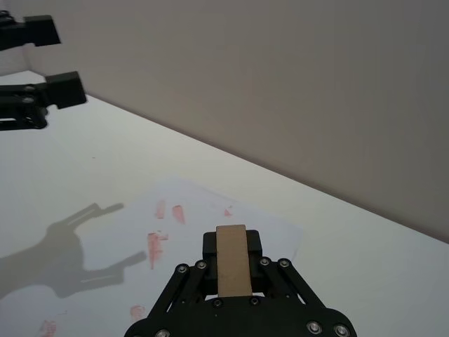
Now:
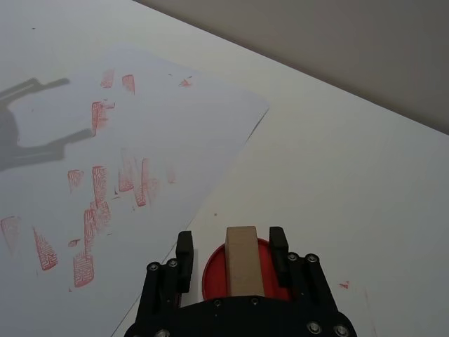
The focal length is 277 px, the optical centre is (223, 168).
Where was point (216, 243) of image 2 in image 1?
out of view
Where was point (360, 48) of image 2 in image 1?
[374, 182]
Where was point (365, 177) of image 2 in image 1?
[400, 309]
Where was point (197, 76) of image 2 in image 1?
[234, 205]
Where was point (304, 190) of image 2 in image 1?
hidden
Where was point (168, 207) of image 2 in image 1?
out of view
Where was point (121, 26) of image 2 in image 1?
[167, 159]
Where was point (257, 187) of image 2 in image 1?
hidden
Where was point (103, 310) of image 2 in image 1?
out of view
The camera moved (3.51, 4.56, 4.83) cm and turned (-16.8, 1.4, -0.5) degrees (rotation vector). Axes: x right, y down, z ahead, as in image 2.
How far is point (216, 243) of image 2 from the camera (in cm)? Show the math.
Same point in image 1: out of view, so can't triangulate
Depth ≈ 20.5 cm
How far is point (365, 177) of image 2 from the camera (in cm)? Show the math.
Same point in image 1: (400, 309)
Lens distortion: small
With the camera's turn undone = (400, 309) rotated by (16.8, -1.4, 0.5) degrees = (374, 218)
Disparity in y = 218 - 177 = 41 px
Pixels from centre = 218 - 168 = 50 px
Depth = (focal length × move down - pixels from centre × move ahead) / disparity = (277 × 4.56 - 50 × 4.83) / 41 = (1263.12 - 241.5) / 41 = 1021.62 / 41 = 24.9 cm
